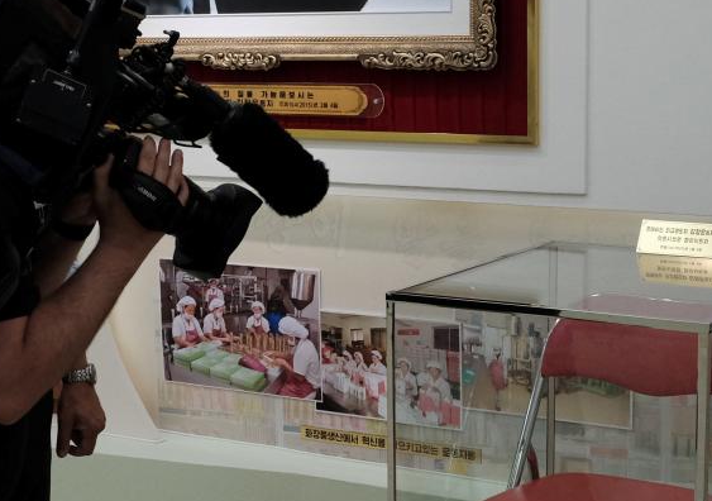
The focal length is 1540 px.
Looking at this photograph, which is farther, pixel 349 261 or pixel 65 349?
pixel 349 261

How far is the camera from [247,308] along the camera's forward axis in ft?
15.0

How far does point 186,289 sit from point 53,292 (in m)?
2.57

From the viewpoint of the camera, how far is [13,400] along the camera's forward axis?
205cm

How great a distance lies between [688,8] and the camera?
3812mm

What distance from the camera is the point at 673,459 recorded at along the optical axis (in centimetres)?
294

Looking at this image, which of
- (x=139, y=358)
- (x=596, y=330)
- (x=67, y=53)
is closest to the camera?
(x=67, y=53)

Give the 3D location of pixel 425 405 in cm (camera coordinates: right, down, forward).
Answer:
(14, 31, 314)

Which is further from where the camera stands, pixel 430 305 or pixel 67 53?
pixel 430 305

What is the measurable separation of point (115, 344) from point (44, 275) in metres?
2.45

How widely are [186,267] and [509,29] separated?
206cm

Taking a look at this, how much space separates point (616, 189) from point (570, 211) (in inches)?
5.5

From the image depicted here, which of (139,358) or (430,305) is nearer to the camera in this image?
(430,305)

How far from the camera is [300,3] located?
4302 millimetres

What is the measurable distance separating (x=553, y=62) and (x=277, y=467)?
138 cm

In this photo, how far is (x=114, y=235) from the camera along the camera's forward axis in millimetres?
2112

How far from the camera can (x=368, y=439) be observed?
14.4 ft

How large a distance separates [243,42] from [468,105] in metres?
0.69

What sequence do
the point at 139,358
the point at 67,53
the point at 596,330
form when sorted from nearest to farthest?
the point at 67,53 → the point at 596,330 → the point at 139,358

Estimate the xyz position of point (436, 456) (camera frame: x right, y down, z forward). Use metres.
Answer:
(0.16, 0.42, 3.15)

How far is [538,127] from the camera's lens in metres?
4.04

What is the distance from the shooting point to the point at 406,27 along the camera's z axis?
4171mm

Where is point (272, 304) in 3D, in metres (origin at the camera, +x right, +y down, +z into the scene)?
(-0.25, 0.16, 4.54)
